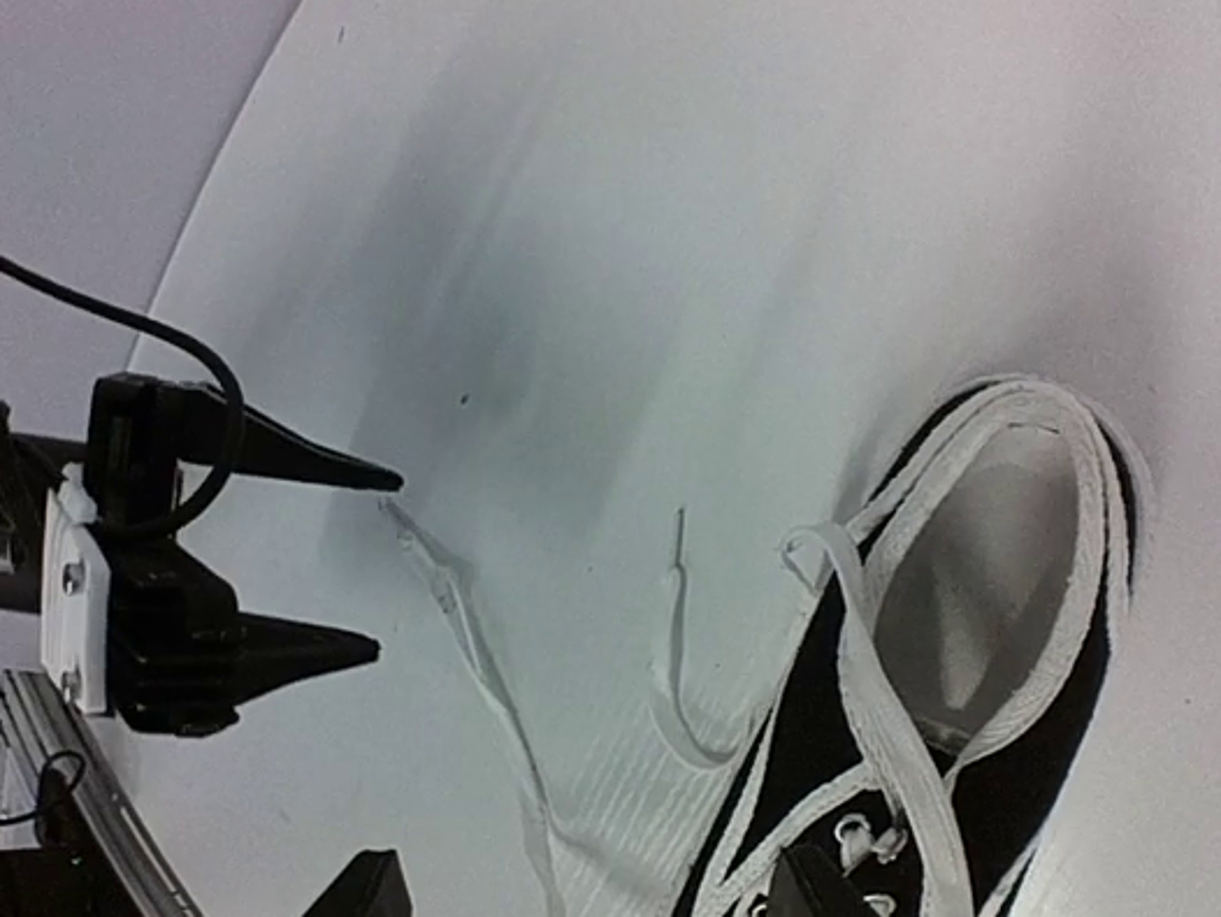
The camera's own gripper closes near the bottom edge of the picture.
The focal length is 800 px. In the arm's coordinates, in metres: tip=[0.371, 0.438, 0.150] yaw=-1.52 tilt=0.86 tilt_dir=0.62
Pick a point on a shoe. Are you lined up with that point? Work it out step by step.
Shoe: at (1043, 762)
Where the gripper would land if lowered straight down: (808, 785)
Gap right in the picture: about 0.054 m
Gap up in the picture: about 0.004 m
Picture right, in the arm's axes = (cos(yaw), sin(yaw)) = (cos(-1.52), sin(-1.52)) = (0.051, -0.999)
Picture up, in the arm's axes = (-sin(yaw), cos(yaw)) = (0.999, 0.051)
Move = gap right * picture right + gap up * picture up = 0.054 * (0.051, -0.999) + 0.004 * (0.999, 0.051) = (0.007, -0.054) m
Target = tip + move = (0.371, 0.438) + (0.007, -0.054) = (0.378, 0.384) m
Length of the move = sqrt(0.007^2 + (-0.054)^2) = 0.054 m
Lined up (within 0.02 m)? 0.054 >= 0.02, so no
